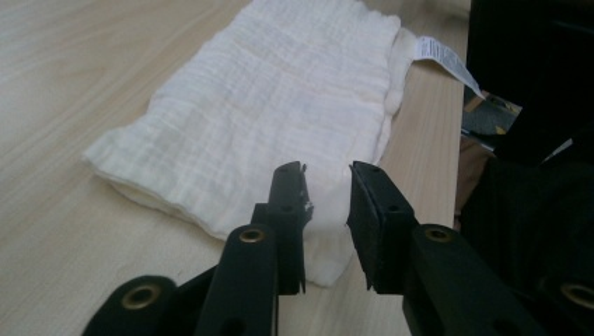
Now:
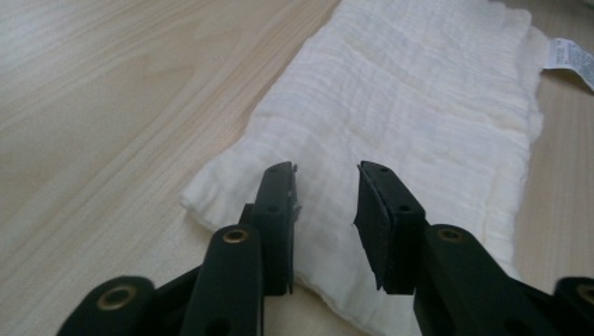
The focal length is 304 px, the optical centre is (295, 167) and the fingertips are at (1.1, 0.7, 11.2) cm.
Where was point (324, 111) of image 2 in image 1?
[207, 91]
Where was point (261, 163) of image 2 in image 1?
[149, 128]
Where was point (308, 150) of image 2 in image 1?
[192, 119]
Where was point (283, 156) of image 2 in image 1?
[170, 123]
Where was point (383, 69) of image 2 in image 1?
[267, 62]
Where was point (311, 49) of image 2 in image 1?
[205, 49]
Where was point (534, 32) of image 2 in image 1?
[405, 33]
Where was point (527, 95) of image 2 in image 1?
[390, 78]
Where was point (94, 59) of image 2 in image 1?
[12, 63]
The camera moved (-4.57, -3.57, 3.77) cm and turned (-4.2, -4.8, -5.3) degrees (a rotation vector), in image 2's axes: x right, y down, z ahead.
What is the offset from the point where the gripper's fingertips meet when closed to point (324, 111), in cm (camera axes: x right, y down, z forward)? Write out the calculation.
Match in image 1: (207, 91)
Lens distortion: small
Corrected for the turn = (207, 91) rotated by (4.2, 4.8, 5.3) degrees = (241, 62)
Disparity in x = 241 - 324 = -83 px
Pixels from centre = 241 - 295 = -54 px
Depth = (focal length · move right - pixels from centre · move ahead) / disparity = (304 · (-4.57) - (-54) · 3.77) / (-83) = (-1389.28 - (-203.58)) / (-83) = -1185.7 / (-83) = 14.3 cm
Right of the camera = (x - centre x) · depth / focal length = (324 - 295) · 14.3 / 304 = 1.4 cm
Down from the camera = (y - centre y) · depth / focal length = (111 - 167) · 14.3 / 304 = -2.6 cm
Offset = (right, down, depth) - fingertips = (1.4, -2.6, 14.3) - (1.1, 0.7, 11.2) = (0.3, -3.3, 3.1) cm
Would the fingertips close on that exact spot? no
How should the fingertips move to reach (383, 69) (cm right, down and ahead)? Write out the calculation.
Match in image 1: (267, 62)
Lens distortion: small
Corrected for the turn = (267, 62) rotated by (4.2, 4.8, 5.3) degrees = (303, 36)
Disparity in x = 303 - 383 = -80 px
Pixels from centre = 303 - 295 = 8 px
Depth = (focal length · move right - pixels from centre · move ahead) / disparity = (304 · (-4.57) - 8 · 3.77) / (-80) = (-1389.28 - 30.16) / (-80) = -1419.44 / (-80) = 17.7 cm
Right of the camera = (x - centre x) · depth / focal length = (383 - 295) · 17.7 / 304 = 5.1 cm
Down from the camera = (y - centre y) · depth / focal length = (69 - 167) · 17.7 / 304 = -5.7 cm
Offset = (right, down, depth) - fingertips = (5.1, -5.7, 17.7) - (1.1, 0.7, 11.2) = (4.0, -6.4, 6.5) cm
Would the fingertips close on that exact spot? no
